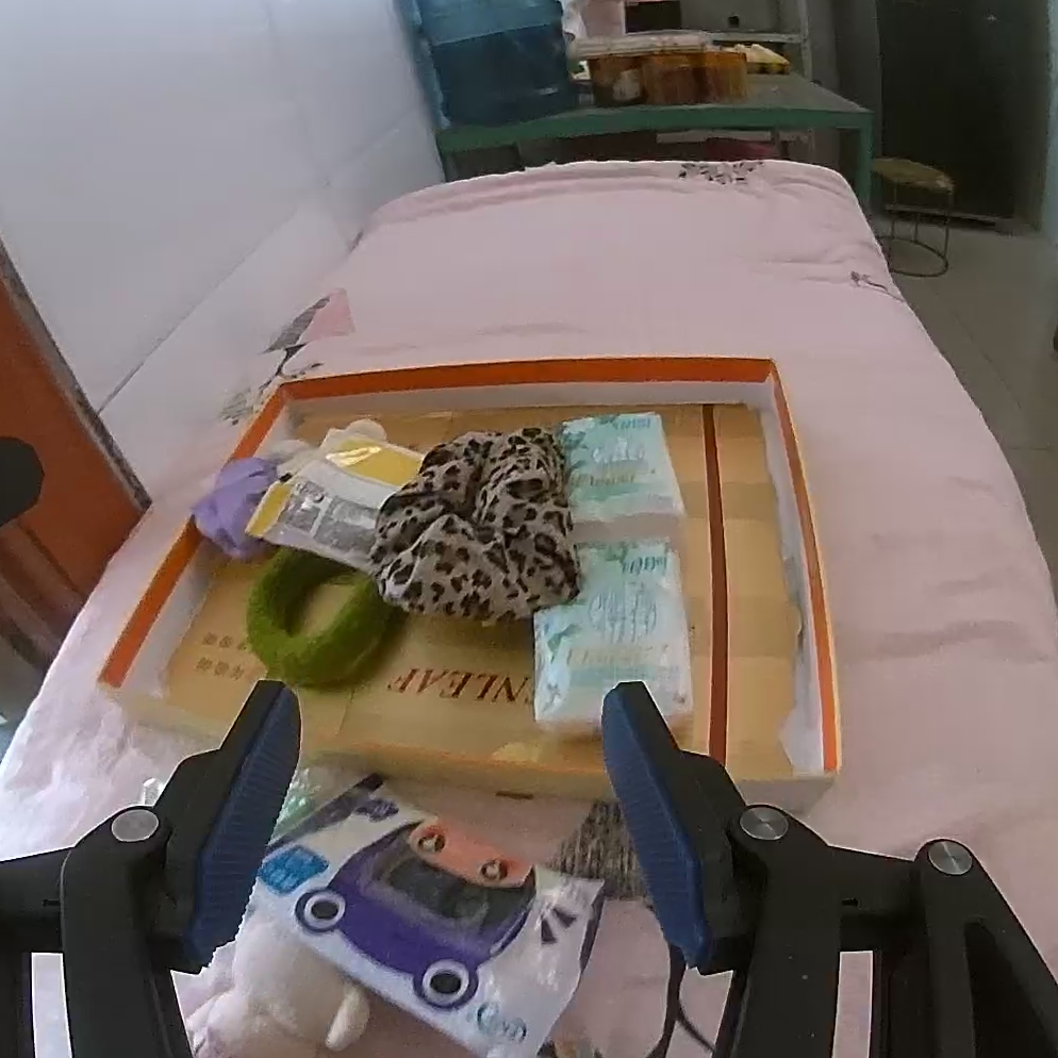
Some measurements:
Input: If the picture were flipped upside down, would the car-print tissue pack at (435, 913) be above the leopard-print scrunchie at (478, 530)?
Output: yes
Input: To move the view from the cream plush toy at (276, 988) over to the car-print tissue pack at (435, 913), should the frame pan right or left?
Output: right
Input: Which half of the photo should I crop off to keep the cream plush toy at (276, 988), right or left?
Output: right
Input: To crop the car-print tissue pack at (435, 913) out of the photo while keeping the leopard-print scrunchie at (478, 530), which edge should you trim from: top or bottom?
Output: bottom
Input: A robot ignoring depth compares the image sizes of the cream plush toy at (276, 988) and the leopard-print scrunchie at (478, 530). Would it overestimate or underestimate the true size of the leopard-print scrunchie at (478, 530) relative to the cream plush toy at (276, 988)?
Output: underestimate
